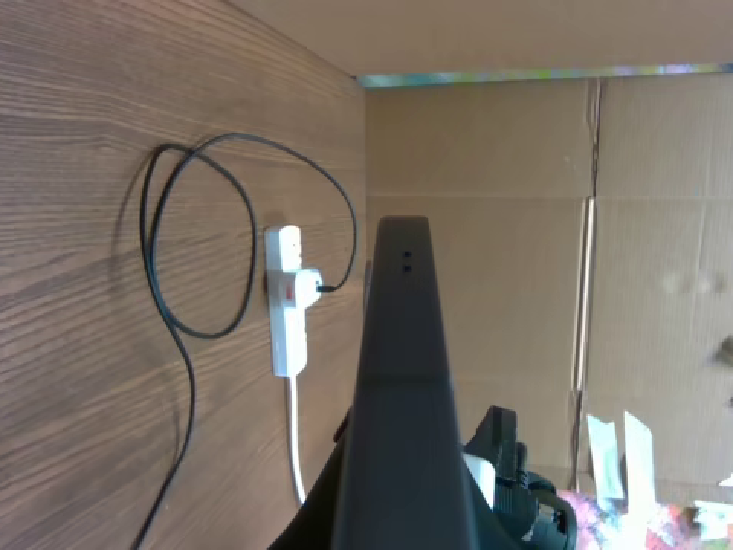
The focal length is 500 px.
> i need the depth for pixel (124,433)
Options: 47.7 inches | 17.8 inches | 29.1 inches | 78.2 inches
17.8 inches
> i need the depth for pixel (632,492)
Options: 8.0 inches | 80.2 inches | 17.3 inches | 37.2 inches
37.2 inches
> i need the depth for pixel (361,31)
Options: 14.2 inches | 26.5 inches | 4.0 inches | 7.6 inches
26.5 inches
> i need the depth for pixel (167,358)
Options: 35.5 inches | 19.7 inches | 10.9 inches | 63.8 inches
19.7 inches
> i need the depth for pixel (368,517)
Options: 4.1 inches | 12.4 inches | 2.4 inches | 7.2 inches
2.4 inches
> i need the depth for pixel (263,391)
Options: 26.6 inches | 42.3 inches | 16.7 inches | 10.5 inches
26.6 inches
